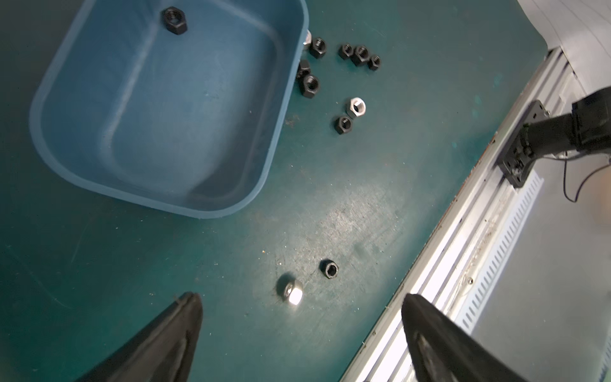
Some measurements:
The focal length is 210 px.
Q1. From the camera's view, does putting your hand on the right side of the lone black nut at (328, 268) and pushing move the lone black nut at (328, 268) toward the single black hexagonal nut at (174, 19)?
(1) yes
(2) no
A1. (1) yes

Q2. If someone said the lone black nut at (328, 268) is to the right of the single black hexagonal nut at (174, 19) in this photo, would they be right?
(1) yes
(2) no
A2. (1) yes

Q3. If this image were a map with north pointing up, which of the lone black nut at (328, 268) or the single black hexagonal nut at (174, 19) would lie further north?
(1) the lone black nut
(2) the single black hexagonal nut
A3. (2) the single black hexagonal nut

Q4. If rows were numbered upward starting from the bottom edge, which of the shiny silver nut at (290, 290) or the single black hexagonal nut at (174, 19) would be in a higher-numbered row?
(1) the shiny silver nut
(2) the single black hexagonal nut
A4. (2) the single black hexagonal nut

